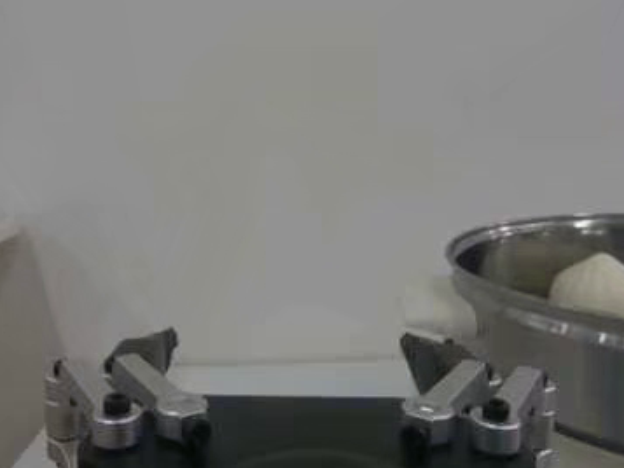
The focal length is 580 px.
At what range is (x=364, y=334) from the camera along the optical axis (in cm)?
77.0

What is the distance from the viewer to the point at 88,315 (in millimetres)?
769

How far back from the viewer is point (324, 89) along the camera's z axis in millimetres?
704

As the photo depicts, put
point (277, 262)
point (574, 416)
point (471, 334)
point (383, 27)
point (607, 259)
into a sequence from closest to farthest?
point (574, 416), point (471, 334), point (607, 259), point (383, 27), point (277, 262)

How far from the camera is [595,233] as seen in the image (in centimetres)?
51.2

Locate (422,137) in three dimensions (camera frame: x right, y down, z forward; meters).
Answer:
(0.134, -0.120, 0.717)

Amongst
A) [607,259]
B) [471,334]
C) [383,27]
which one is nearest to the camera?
[471,334]

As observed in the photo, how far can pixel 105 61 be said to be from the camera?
0.70 metres

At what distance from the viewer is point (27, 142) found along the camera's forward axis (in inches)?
28.31

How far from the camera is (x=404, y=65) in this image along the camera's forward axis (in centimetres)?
69.8

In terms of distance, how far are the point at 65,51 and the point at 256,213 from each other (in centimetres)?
31.8

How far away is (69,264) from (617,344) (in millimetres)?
663

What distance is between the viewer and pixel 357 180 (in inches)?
28.67

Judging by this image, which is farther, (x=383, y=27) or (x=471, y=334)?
(x=383, y=27)

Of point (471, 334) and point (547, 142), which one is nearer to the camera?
point (471, 334)

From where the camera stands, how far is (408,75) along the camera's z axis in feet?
2.30

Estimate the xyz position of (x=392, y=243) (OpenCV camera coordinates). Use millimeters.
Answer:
(100, 11, 745)

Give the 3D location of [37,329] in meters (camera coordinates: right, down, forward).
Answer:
(-0.380, 0.132, 0.773)

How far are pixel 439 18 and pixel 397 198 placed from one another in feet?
0.73

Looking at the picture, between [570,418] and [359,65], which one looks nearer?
[570,418]

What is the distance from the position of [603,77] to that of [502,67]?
0.12m

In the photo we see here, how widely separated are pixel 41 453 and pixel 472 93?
631 mm

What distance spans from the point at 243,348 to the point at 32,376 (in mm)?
305
